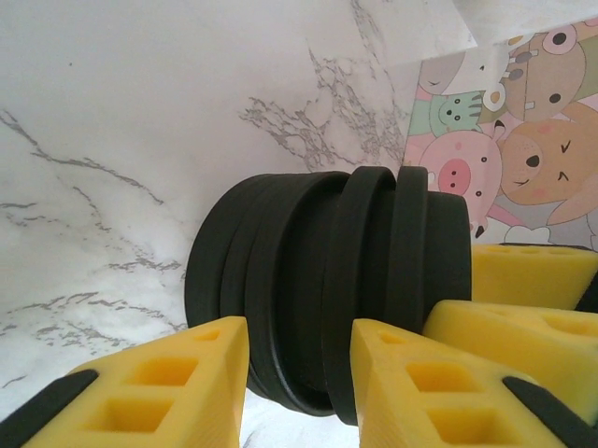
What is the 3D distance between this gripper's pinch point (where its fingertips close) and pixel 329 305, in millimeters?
13

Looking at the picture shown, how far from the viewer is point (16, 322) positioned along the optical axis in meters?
0.09

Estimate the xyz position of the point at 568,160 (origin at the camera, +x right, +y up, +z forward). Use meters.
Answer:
(0.148, 0.034, 0.198)

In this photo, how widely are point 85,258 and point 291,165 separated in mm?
94

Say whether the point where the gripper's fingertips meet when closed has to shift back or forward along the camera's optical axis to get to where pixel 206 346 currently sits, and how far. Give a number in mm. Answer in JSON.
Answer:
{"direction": "back", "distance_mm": 22}

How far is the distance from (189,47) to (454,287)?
0.11 metres

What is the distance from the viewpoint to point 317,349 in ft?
0.35

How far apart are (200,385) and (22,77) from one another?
85mm

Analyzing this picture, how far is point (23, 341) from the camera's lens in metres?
0.09

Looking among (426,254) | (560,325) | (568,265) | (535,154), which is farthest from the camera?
(535,154)

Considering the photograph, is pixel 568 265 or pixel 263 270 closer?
pixel 263 270

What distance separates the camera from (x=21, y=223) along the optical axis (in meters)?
0.09

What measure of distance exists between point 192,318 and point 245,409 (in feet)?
0.18

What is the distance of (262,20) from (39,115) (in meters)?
0.10

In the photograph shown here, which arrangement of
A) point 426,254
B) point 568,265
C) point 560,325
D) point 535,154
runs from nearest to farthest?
point 560,325 < point 426,254 < point 568,265 < point 535,154

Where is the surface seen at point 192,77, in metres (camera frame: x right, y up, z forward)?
(-0.036, 0.050, 0.125)

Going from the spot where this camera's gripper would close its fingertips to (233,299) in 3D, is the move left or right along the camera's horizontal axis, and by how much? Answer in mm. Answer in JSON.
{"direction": "left", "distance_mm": 22}

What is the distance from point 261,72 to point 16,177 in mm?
97

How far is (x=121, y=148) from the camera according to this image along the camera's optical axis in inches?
4.24

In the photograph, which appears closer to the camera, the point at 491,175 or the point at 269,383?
the point at 269,383

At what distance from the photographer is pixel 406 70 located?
0.26m

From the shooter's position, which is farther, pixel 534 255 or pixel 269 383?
pixel 534 255

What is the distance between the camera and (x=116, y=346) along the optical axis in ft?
0.36

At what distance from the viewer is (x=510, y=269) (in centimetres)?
14.8

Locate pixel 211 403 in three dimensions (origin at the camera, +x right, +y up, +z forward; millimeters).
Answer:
(-15, -31, 62)

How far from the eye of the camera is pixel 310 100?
17.7 centimetres

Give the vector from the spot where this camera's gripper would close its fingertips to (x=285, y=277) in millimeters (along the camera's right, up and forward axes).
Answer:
(-5, 12, 19)
